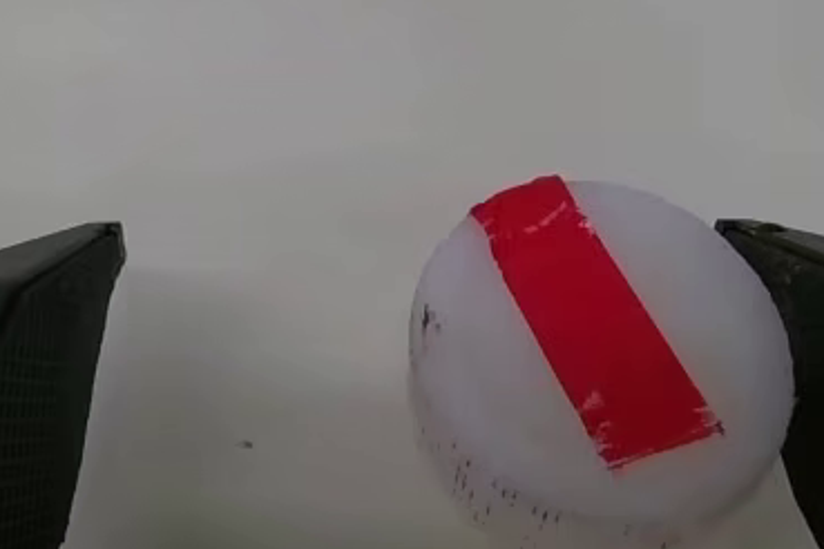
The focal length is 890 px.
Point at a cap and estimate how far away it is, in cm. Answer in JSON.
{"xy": [604, 364], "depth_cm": 7.8}
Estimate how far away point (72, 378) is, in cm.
8.1
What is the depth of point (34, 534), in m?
0.07
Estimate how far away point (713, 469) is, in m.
0.07
